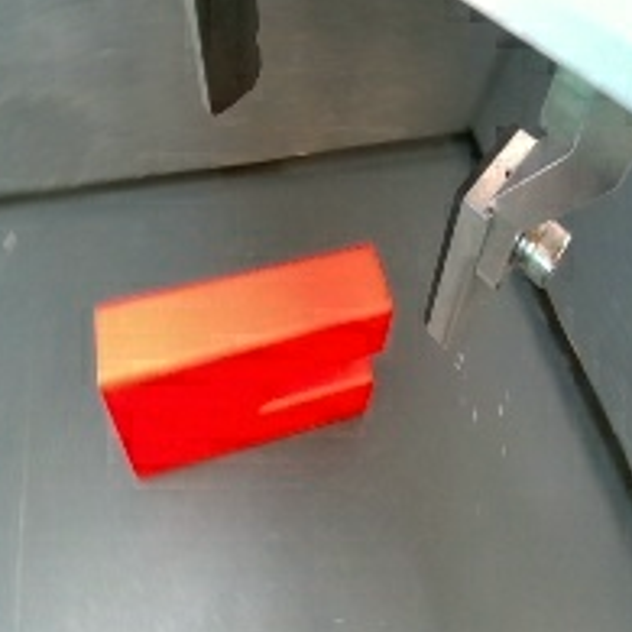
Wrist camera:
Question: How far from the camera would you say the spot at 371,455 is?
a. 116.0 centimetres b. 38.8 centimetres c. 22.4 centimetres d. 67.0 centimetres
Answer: c

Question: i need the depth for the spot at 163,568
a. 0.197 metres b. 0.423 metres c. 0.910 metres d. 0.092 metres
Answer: a

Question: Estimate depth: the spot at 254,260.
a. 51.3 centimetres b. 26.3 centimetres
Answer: b

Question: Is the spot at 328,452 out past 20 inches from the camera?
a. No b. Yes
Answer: a

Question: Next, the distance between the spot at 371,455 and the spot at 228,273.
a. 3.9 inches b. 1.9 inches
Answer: a

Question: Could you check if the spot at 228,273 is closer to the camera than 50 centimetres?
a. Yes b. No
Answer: a

